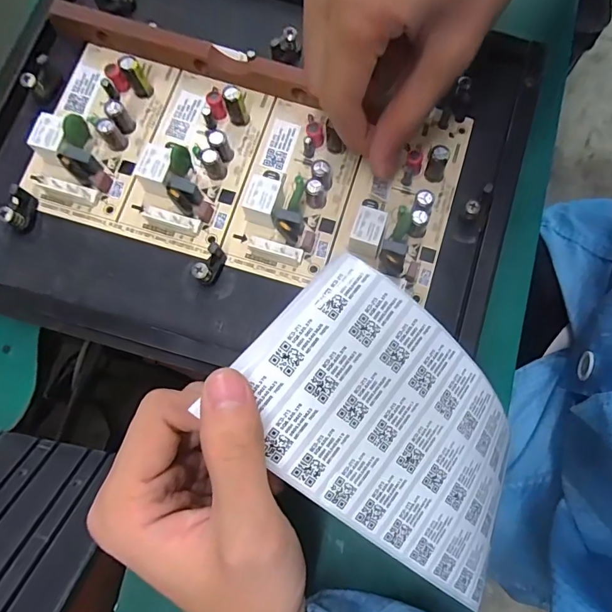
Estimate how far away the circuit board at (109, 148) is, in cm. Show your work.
Edge pixels: (125, 54), (56, 216)
Actual size ≈ 9.3 cm
Size in the image = √((125 − 56)² + (216 − 54)²) = 176 px
Focal length ≈ 420 px
Distance from the camera = focal length × actual size ÷ size in the image = 420 × 9.3 ÷ 176 = 22.2 cm
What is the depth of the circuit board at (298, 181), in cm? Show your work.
Edge pixels: (318, 112), (266, 277)
Actual size ≈ 9.1 cm
Size in the image = √((318 − 266)² + (277 − 112)²) = 173 px
Distance from the camera = focal length × actual size ÷ size in the image = 420 × 9.1 ÷ 173 = 22.1 cm
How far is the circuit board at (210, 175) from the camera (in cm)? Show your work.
Edge pixels: (222, 83), (161, 247)
Actual size ≈ 9.2 cm
Size in the image = √((222 − 161)² + (247 − 83)²) = 175 px
Distance from the camera = focal length × actual size ÷ size in the image = 420 × 9.2 ÷ 175 = 22.1 cm
